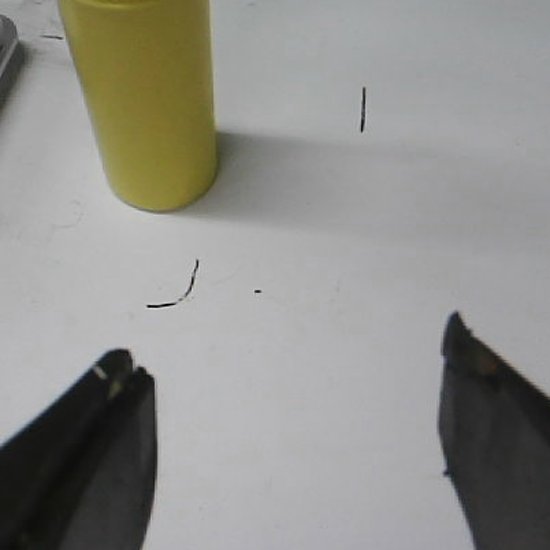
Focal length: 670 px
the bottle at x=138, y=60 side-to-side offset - 6 centimeters left
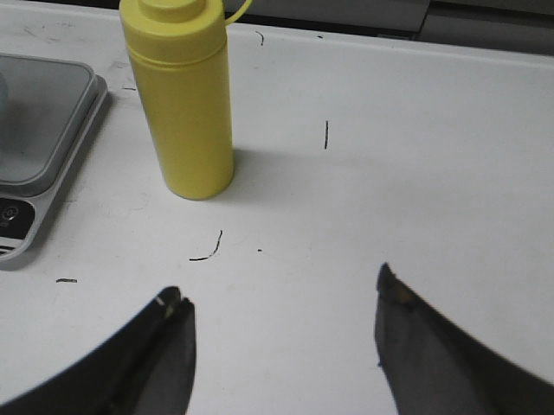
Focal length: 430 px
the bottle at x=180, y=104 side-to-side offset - 7 centimeters left
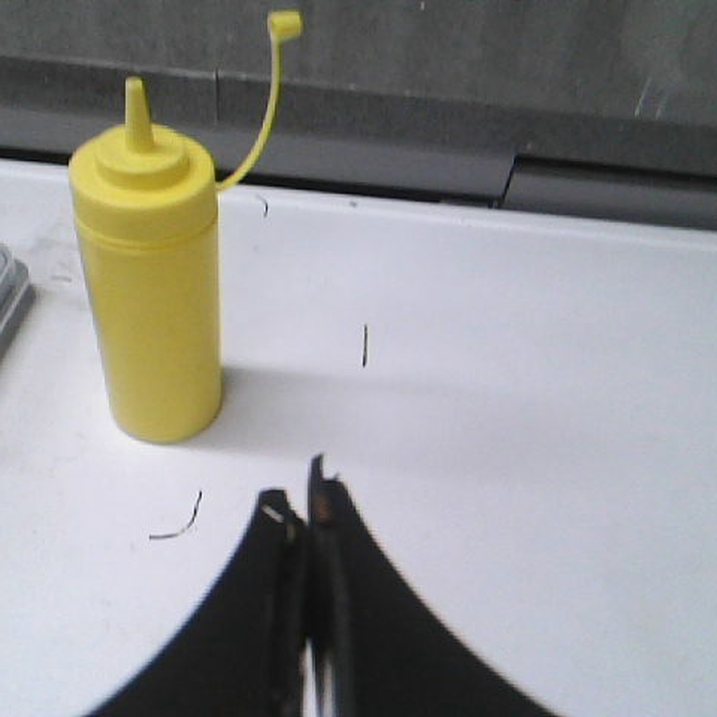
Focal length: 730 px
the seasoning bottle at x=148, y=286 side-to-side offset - 7 centimeters left
